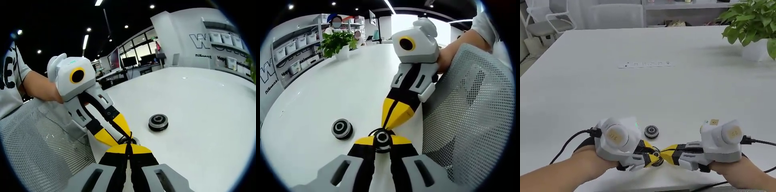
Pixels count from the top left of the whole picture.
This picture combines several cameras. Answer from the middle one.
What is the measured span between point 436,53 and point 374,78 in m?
0.237

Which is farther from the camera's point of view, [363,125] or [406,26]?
[406,26]

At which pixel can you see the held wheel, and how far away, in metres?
(382, 138), 0.124 metres

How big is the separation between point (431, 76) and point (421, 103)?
4.24 inches

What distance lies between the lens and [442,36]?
325.5 centimetres

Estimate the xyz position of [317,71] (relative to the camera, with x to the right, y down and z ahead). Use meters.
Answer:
(-0.571, -0.215, 0.508)

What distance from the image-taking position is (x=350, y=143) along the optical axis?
13.0cm

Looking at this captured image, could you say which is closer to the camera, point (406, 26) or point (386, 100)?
point (386, 100)

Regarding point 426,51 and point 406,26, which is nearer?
point 426,51

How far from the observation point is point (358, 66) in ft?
1.396

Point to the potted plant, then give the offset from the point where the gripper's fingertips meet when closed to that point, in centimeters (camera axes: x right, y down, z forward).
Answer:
(337,41), offset (-39.5, -50.4, 37.3)

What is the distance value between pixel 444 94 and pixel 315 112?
34.6 cm

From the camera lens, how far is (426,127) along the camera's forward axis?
17.9cm

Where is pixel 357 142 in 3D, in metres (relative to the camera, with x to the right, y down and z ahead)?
(-0.032, 0.051, 0.081)

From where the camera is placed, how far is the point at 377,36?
1595mm

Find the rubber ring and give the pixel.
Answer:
(372, 132)

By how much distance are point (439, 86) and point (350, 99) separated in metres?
0.233

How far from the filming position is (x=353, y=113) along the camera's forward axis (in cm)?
18.6

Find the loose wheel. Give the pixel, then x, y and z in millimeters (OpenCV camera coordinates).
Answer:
(341, 129), at (-81, 57, 130)

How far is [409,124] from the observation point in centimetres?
16.0

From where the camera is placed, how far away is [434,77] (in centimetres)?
11.8
